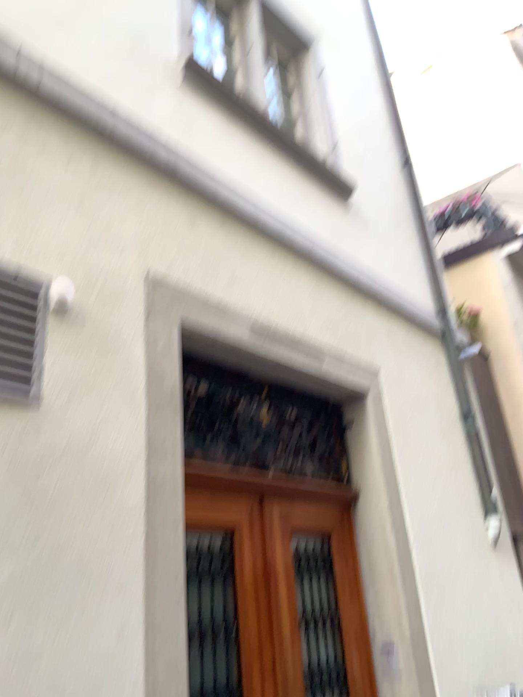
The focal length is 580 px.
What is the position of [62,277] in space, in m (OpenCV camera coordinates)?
(-0.78, -0.27, 2.27)

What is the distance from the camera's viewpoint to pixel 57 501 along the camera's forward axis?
1943mm

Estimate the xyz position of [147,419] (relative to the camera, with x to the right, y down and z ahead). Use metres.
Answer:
(-0.47, 0.29, 2.36)

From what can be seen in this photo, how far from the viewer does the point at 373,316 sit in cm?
434

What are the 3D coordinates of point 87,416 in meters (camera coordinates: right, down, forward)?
(-0.65, 0.26, 2.15)

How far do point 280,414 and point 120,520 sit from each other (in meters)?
1.50

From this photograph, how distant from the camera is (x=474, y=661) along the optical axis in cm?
377

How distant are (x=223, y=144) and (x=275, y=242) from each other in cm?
67

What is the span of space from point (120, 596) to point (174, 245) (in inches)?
63.4

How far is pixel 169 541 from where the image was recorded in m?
2.22

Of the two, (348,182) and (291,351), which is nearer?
(291,351)

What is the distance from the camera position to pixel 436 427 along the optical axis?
14.9ft

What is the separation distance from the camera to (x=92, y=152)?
8.69 ft

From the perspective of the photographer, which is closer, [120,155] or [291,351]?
[120,155]

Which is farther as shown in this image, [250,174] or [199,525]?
[250,174]

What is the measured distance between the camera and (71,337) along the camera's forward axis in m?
2.21

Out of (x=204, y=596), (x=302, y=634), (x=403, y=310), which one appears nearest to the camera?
(x=204, y=596)

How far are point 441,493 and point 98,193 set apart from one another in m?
3.09

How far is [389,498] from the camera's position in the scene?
141 inches

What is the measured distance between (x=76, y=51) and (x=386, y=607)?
3371 millimetres

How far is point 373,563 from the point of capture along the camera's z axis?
345cm

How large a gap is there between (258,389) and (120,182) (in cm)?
136

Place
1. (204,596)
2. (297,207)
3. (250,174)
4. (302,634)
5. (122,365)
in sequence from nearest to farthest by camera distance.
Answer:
(122,365)
(204,596)
(302,634)
(250,174)
(297,207)
